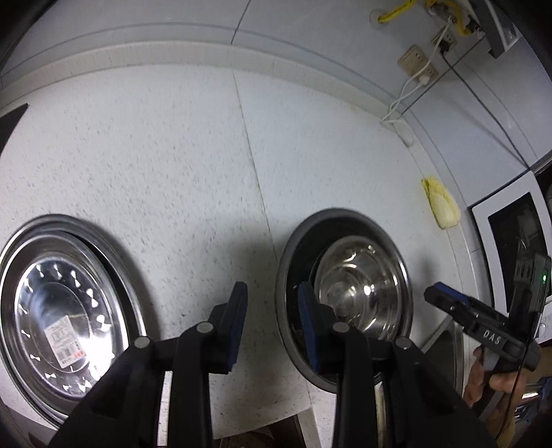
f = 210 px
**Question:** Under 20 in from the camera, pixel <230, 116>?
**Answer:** Yep.

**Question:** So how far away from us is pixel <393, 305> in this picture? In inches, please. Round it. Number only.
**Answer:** 8

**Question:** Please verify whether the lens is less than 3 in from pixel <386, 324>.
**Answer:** Nope.

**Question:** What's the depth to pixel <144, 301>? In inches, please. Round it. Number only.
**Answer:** 6

